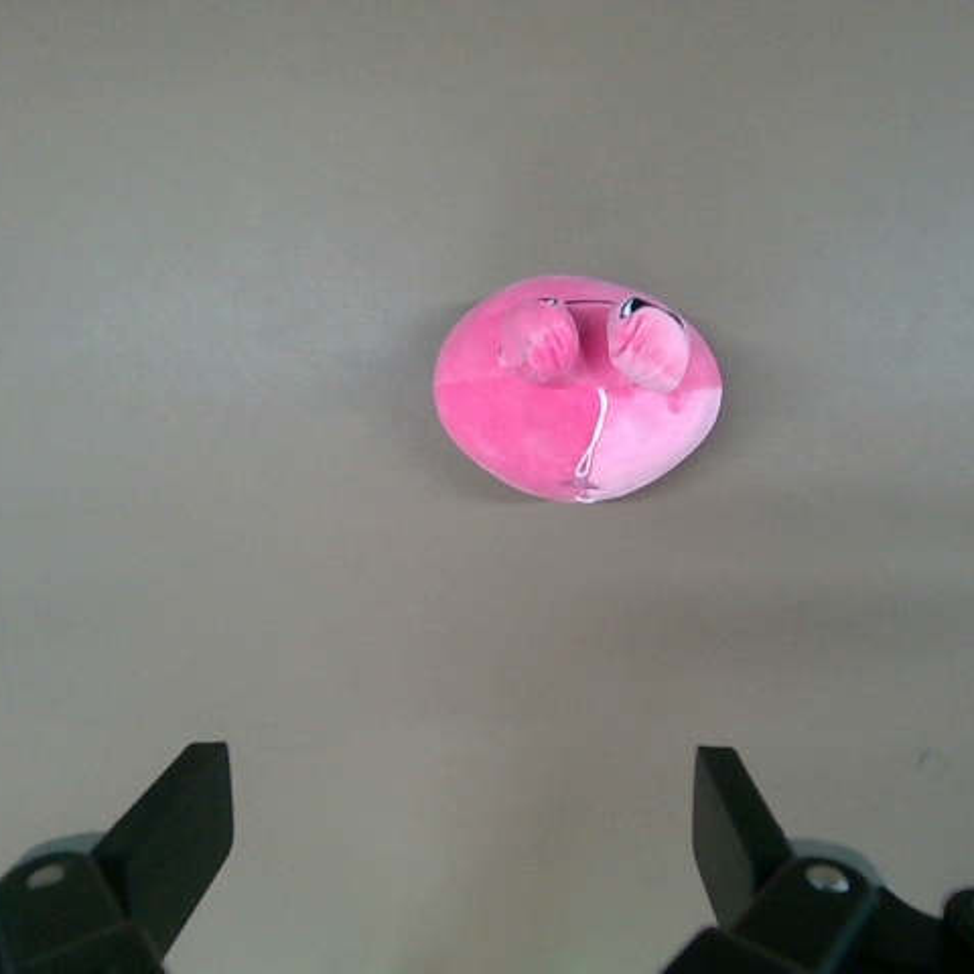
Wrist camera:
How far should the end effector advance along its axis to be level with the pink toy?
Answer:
312 mm from the fingertips.
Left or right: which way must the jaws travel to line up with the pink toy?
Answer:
The answer is right.
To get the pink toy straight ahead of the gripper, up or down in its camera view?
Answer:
Shift up, then it points at the pink toy.
